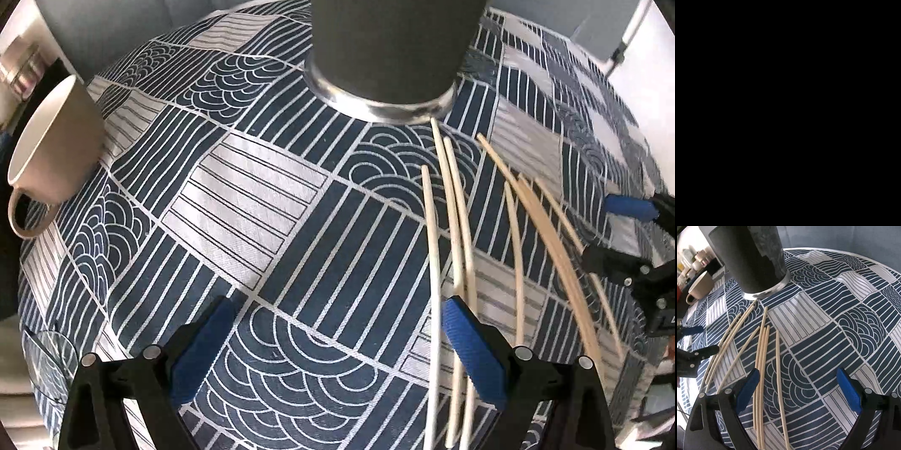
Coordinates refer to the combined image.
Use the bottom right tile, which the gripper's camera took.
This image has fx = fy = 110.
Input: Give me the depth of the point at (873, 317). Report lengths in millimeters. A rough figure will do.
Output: approximately 129 mm
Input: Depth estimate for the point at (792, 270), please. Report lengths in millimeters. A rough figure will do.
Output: approximately 208 mm
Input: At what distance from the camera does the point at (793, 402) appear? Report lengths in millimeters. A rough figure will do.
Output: approximately 112 mm
